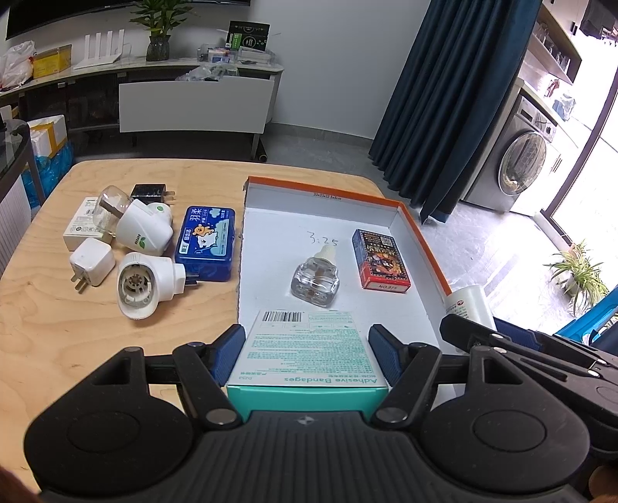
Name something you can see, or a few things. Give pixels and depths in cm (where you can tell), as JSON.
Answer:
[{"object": "white charger cube", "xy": [92, 261], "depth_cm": 22.6}, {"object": "flat white box", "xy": [81, 228], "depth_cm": 24.8}, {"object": "small clear glass bottle", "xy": [316, 275]}, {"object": "red card box", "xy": [379, 260], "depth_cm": 33.9}, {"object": "black adapter", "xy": [151, 192], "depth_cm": 32.6}, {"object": "blue tin", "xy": [205, 242], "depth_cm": 27.6}]

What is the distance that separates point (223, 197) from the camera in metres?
0.387

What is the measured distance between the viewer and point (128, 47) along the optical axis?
879mm

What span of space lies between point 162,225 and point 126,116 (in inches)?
36.30

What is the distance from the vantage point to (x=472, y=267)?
3.713 ft

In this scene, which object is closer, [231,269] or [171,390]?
[171,390]

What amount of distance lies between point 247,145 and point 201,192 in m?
1.050

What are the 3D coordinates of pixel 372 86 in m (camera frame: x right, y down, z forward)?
(0.367, -1.010, 1.392)

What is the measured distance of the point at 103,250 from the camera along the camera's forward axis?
239mm

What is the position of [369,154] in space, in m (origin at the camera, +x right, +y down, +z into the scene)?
(0.370, -0.657, 1.616)

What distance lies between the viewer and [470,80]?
2.842ft

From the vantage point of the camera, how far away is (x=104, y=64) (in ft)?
2.572

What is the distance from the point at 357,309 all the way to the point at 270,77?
107.2 cm

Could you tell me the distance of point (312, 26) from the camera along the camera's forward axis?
3.534 ft

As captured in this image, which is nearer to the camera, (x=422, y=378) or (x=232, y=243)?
(x=422, y=378)

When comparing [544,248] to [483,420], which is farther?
[544,248]

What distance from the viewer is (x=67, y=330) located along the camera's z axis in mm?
196

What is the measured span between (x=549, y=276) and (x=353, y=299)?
1.844m
